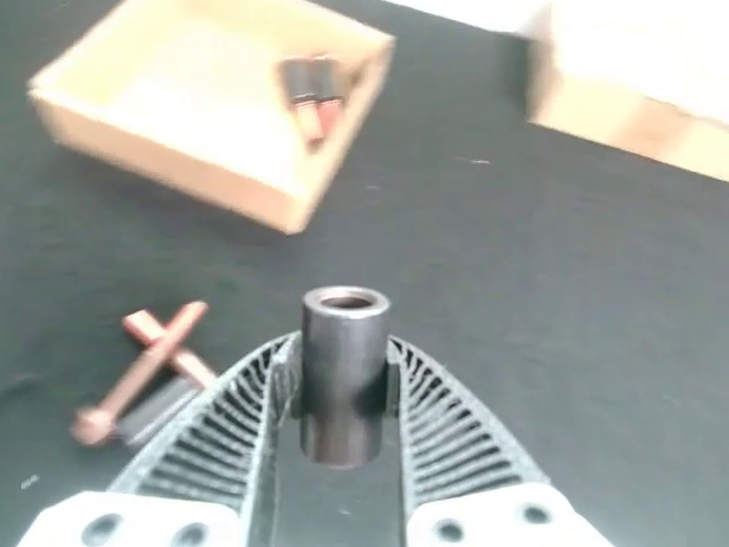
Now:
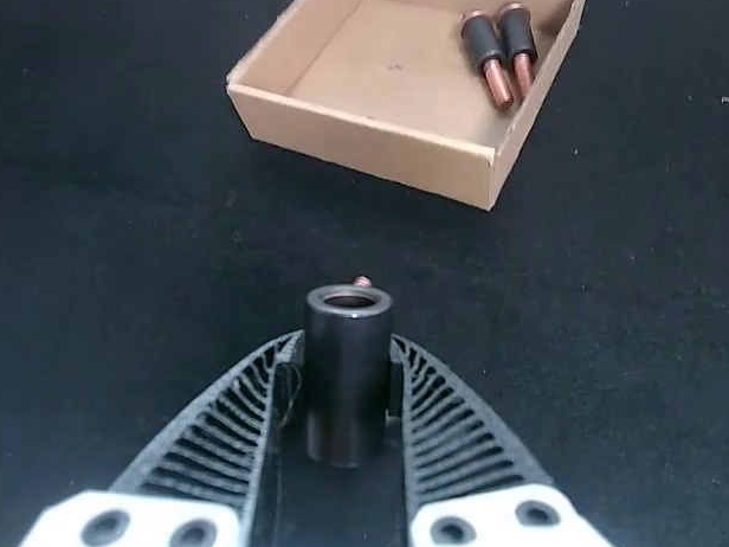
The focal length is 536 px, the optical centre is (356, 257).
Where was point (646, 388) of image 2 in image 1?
hidden
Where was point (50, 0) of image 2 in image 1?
out of view
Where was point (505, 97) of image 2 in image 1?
[318, 136]
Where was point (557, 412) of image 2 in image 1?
hidden
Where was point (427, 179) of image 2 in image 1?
[243, 201]
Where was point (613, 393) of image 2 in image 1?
hidden
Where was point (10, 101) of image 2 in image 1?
out of view
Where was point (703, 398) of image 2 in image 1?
hidden
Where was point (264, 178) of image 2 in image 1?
[73, 182]
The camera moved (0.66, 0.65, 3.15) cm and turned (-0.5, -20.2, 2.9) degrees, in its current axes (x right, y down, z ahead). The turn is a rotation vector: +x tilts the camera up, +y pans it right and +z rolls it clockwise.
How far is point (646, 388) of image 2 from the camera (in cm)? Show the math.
Match in image 1: hidden, so can't triangulate
Depth ≈ 22.3 cm
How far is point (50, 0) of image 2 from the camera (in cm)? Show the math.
Match in image 1: out of view, so can't triangulate
Depth ≈ 48.4 cm
